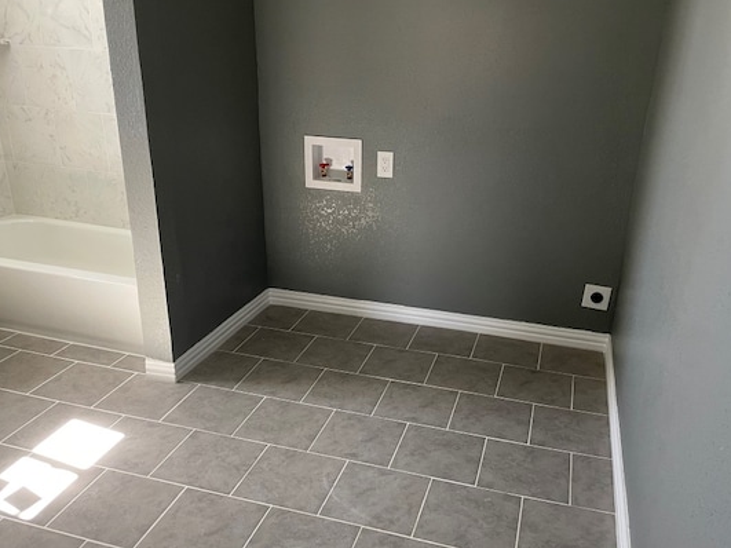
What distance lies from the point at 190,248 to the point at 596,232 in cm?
169

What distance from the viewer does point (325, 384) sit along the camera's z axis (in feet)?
8.78

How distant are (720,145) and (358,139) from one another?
1.85m

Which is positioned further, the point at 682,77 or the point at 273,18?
the point at 273,18

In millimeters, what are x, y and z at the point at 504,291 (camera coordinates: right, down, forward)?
(639, 79, 3041)

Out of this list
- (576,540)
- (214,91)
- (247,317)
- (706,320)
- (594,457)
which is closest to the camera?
(706,320)

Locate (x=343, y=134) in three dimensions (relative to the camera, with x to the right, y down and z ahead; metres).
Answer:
(-0.10, -0.63, 3.01)

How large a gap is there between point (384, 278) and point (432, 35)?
1112mm

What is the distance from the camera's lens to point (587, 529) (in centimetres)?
191

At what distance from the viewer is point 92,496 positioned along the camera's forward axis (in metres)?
2.03

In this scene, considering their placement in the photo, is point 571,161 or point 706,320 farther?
point 571,161

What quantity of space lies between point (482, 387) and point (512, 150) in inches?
39.4

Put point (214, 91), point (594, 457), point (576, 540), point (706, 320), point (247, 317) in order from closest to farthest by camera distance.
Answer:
point (706, 320) < point (576, 540) < point (594, 457) < point (214, 91) < point (247, 317)

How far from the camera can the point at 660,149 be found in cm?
214

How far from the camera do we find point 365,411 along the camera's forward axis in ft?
8.20

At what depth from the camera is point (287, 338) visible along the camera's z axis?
308 cm

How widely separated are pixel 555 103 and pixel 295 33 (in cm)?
116

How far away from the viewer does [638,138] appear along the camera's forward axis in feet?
8.69

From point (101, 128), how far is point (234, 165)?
0.89m

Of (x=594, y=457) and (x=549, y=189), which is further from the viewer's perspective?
(x=549, y=189)

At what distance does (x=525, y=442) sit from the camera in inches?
91.2

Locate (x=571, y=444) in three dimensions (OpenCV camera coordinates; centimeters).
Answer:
(73, 60, 232)

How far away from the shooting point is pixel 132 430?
2.36m
